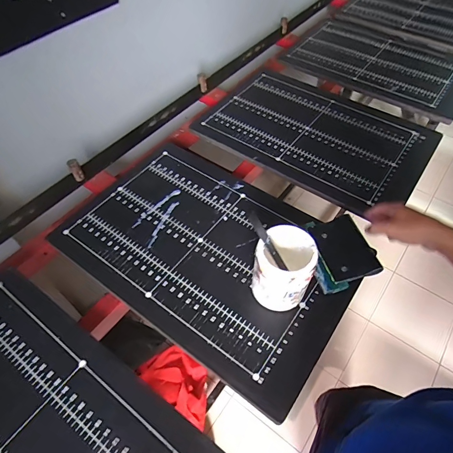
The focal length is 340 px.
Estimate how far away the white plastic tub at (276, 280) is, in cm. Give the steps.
Opposite edges: (284, 224), (284, 312)
Real size ≈ 15.7 cm
Size in the image = 312 - 224 = 88 px
Distance from the camera = focal length * real size / size in the image = 340 * 15.7 / 88 = 60.7 cm
